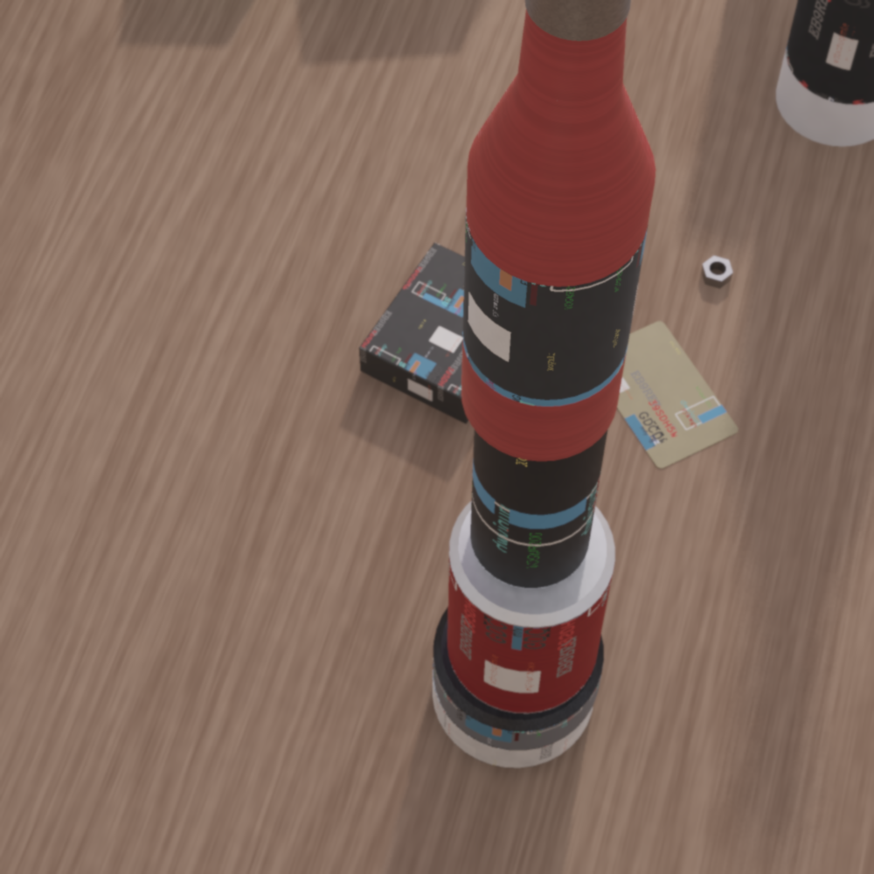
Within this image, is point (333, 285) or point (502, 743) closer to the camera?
point (502, 743)

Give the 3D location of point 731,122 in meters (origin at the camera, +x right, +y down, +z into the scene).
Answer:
(0.186, -0.198, 1.186)

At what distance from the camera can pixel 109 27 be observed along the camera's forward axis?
122.4 cm

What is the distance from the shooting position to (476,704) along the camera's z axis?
91.6 cm

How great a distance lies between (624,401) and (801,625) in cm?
16.5

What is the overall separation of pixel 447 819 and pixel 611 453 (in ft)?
0.768

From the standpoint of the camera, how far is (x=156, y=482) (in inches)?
41.58

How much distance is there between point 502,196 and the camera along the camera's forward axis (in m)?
0.582

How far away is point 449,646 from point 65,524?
0.839 feet

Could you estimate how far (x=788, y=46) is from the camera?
45.36 inches

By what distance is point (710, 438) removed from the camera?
1070mm

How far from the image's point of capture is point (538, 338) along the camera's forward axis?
0.631 m

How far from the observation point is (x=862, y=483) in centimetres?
105.7

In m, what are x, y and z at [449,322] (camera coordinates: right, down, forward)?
(0.007, -0.065, 1.078)

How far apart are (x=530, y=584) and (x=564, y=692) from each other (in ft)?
0.338

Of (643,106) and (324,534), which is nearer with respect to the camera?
(324,534)

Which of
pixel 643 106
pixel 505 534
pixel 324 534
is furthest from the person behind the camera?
pixel 643 106
